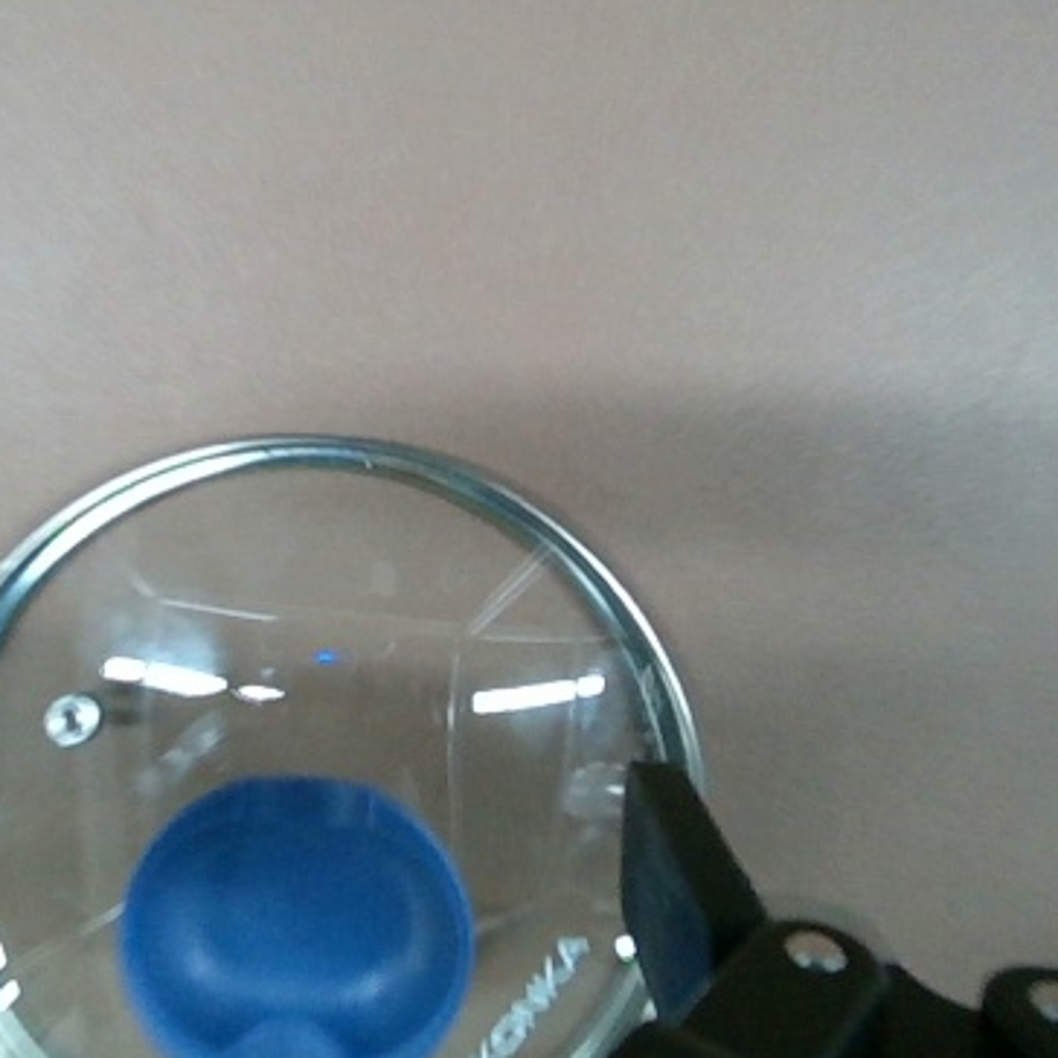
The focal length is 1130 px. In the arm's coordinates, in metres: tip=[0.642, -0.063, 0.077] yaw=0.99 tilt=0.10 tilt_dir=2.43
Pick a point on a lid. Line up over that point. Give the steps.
Lid: at (254, 640)
Spot straight below the gripper: (313, 686)
Gap right in the picture ≈ -0.012 m
Gap up in the picture ≈ 0.010 m
Picture right, in the arm's axes = (cos(yaw), sin(yaw)) = (cos(0.99), sin(0.99)) = (0.549, 0.836)
Picture up, in the arm's axes = (-sin(yaw), cos(yaw)) = (-0.836, 0.549)
Move = gap right × picture right + gap up × picture up = -0.012 × (0.549, 0.836) + 0.010 × (-0.836, 0.549) = (-0.015, -0.005) m
Goal = tip + move = (0.642, -0.063) + (-0.015, -0.005) = (0.627, -0.068) m
Distance to move = √((-0.015)² + (-0.005)²) = 0.016 m
Lined up already (within 0.02 m)? 0.016 < 0.02, so yes
